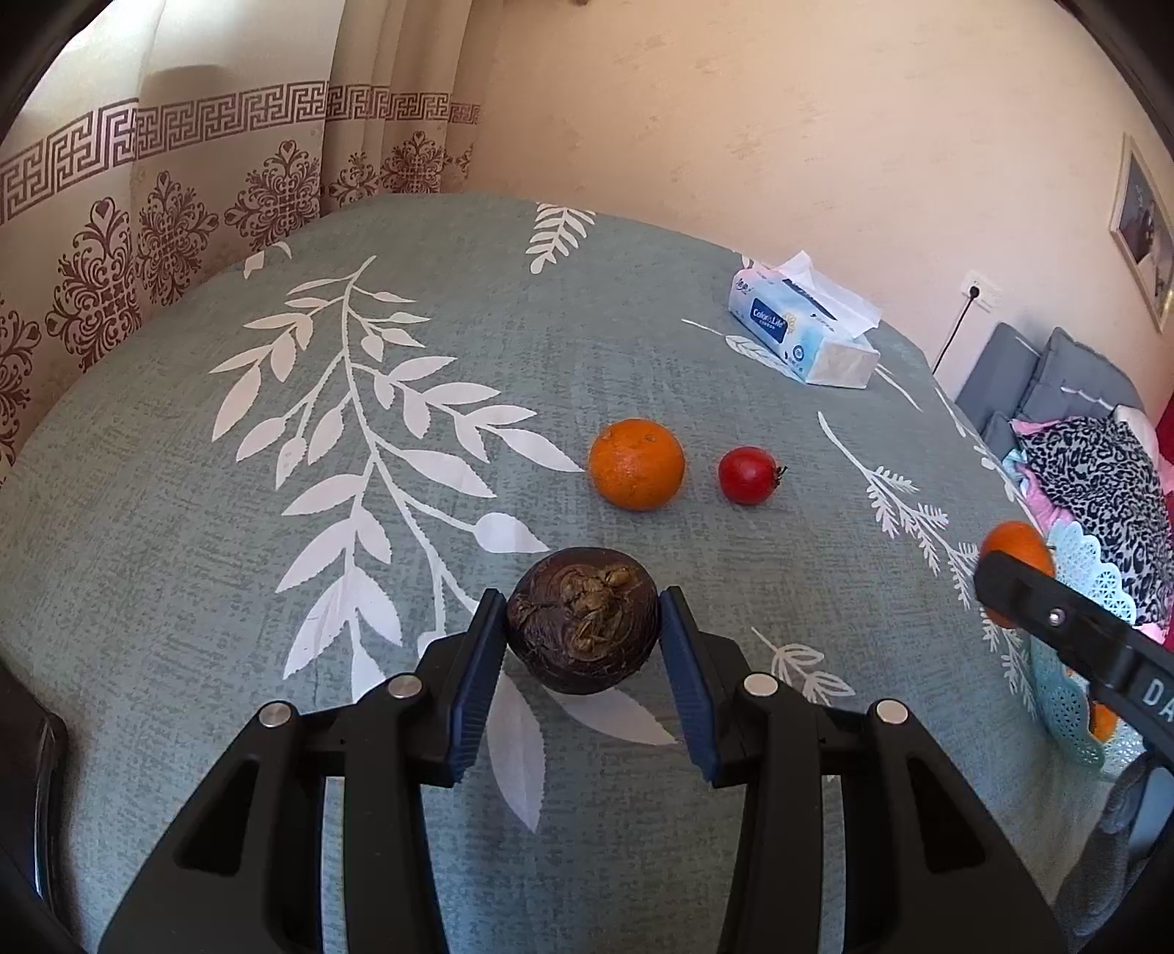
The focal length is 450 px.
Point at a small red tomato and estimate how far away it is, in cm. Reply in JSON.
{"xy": [748, 472], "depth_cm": 19.9}
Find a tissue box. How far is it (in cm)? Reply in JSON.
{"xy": [772, 306], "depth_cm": 33.3}
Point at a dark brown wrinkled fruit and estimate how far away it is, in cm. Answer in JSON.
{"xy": [580, 614], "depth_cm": 10.6}
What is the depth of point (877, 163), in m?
0.750
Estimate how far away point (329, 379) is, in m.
0.204
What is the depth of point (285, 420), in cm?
17.9
